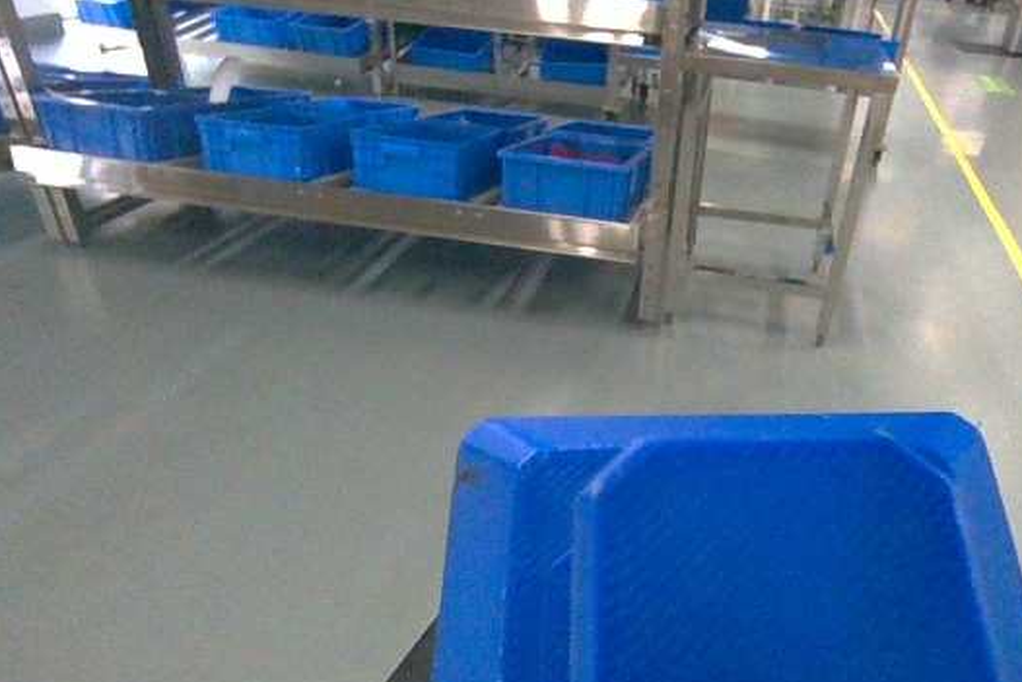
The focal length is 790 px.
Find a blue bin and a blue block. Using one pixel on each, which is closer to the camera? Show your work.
Blue bin: at (564, 171), depth ≈ 205.7 cm
Blue block: at (741, 642), depth ≈ 6.2 cm
Comparison: 6.2 < 205.7
Closer: blue block
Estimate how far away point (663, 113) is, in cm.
200.1
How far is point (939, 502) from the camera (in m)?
0.065
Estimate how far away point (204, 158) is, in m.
2.200
